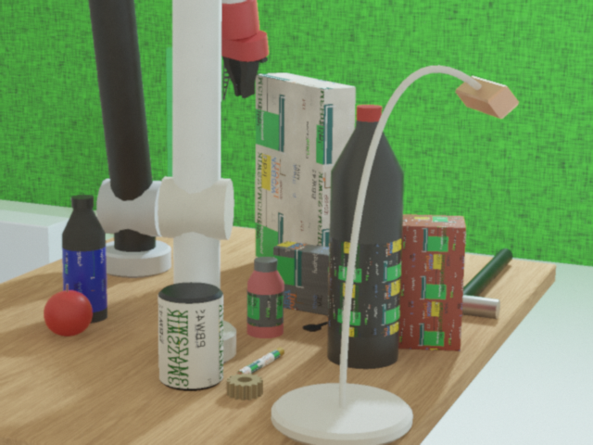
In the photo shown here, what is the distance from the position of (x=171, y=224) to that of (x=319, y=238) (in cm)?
37.0

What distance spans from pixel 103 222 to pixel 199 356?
0.519 meters

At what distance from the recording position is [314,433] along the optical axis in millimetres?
1218

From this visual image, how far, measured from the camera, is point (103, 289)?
5.273 ft

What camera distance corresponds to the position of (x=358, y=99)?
471.6 cm

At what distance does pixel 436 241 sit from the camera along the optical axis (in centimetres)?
148.3

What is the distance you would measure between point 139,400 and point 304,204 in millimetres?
517

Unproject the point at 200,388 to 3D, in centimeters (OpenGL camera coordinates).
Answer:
(-10.9, -18.9, -136.8)

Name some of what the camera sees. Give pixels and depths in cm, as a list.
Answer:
- gear (245, 387): 134.3 cm
- can (191, 336): 135.0 cm

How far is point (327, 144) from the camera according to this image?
67.13 inches

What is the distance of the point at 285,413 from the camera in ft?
4.146

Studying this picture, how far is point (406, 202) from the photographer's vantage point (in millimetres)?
4727

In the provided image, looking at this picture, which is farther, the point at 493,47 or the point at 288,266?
the point at 493,47

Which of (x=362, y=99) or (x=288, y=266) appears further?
(x=362, y=99)

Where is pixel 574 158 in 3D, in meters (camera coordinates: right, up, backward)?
(1.026, 0.234, -4.435)

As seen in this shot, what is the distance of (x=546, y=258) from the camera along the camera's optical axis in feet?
14.944

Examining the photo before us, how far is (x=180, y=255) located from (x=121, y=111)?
0.378m

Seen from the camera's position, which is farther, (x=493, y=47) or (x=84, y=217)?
(x=493, y=47)
